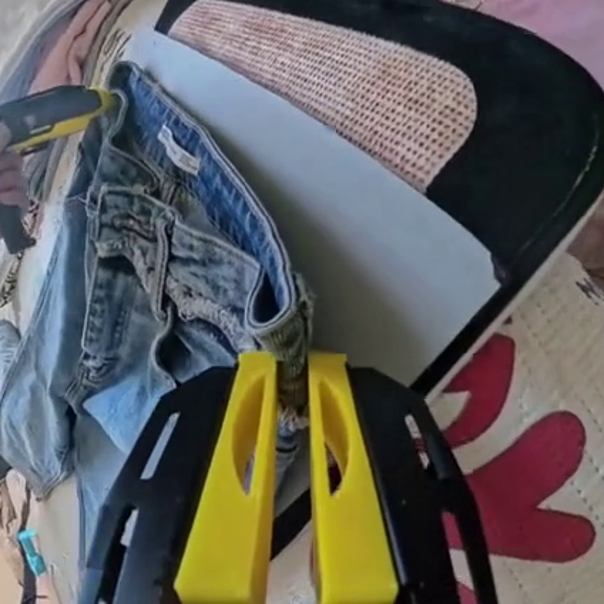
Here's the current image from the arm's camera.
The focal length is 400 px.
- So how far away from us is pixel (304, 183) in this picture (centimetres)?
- approximately 18.3 cm
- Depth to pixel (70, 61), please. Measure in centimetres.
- approximately 42.2 cm
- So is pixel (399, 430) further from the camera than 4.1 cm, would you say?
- yes
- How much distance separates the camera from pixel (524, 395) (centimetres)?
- approximately 13.1 cm
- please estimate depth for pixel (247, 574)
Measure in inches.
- approximately 2.2 in
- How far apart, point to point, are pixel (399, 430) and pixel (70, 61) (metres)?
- approximately 0.577 m
